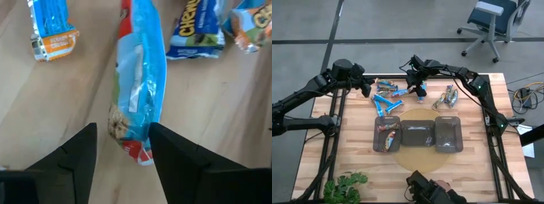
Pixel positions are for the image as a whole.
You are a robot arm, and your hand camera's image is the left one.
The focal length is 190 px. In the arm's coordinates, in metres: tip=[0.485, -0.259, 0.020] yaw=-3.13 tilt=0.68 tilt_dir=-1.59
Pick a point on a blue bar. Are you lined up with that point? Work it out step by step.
Blue bar: pixel (138, 85)
Spot straight below the gripper: (127, 132)
Offset right in the image ≈ 0.006 m
Offset up in the image ≈ 0.029 m
Image right, in the arm's axes = (cos(yaw), sin(yaw)) = (cos(-3.13), sin(-3.13)) = (-1.000, -0.012)
Image up, in the arm's axes = (-sin(yaw), cos(yaw)) = (0.012, -1.000)
Move = offset right × image right + offset up × image up = 0.006 × (-1.000, -0.012) + 0.029 × (0.012, -1.000) = (-0.006, -0.029) m
New position = tip + move = (0.485, -0.259) + (-0.006, -0.029) = (0.479, -0.288) m
Length of the move = √((-0.006)² + (-0.029)²) = 0.030 m
Lined up (within 0.02 m)? 0.030 ≥ 0.02, so no
